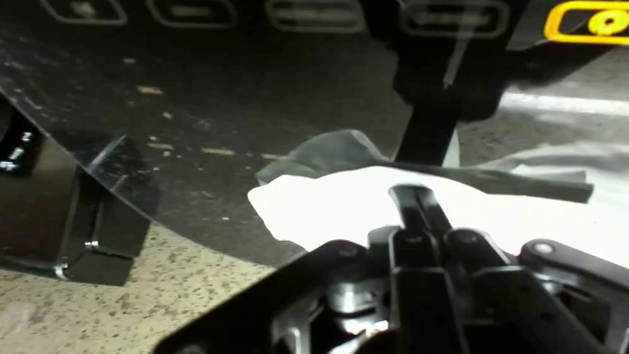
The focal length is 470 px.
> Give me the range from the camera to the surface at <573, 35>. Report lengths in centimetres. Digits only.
10.6
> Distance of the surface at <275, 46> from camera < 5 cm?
no
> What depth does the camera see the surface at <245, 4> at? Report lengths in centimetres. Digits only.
11.7
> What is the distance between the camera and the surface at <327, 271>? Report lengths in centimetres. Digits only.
11.2
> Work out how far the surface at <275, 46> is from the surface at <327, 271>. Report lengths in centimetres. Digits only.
6.2
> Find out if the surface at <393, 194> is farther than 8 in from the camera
no
